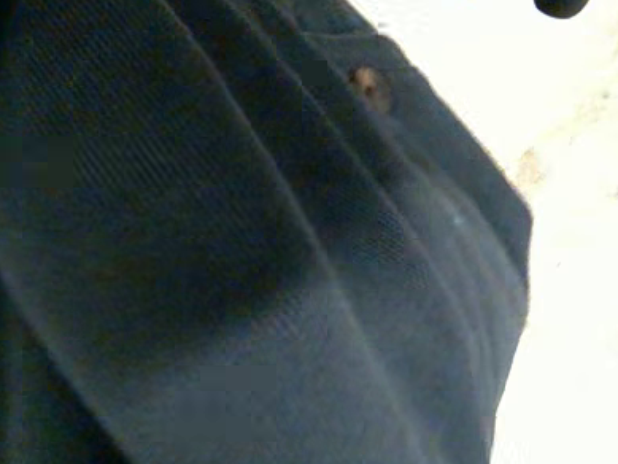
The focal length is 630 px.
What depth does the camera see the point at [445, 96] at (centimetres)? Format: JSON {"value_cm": 68.1}
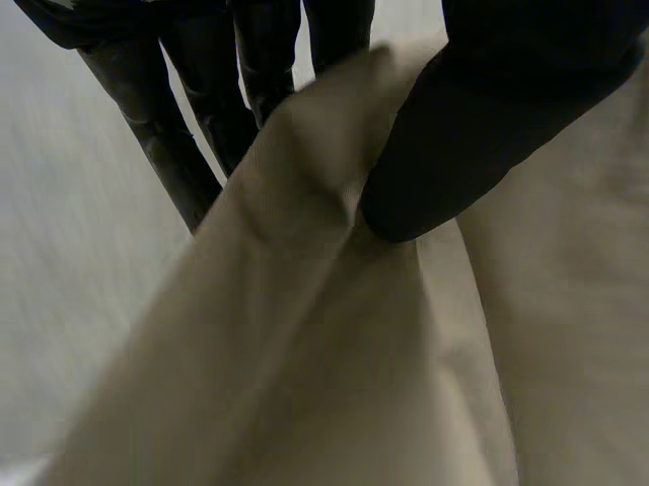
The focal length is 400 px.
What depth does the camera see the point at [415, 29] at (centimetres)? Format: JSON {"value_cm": 82.5}
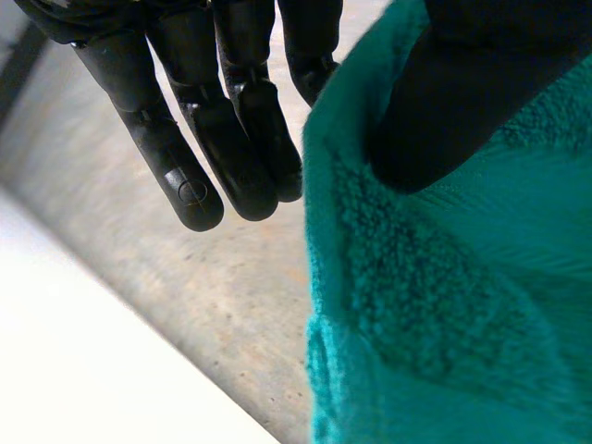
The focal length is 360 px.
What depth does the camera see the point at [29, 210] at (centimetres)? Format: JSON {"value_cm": 93.3}
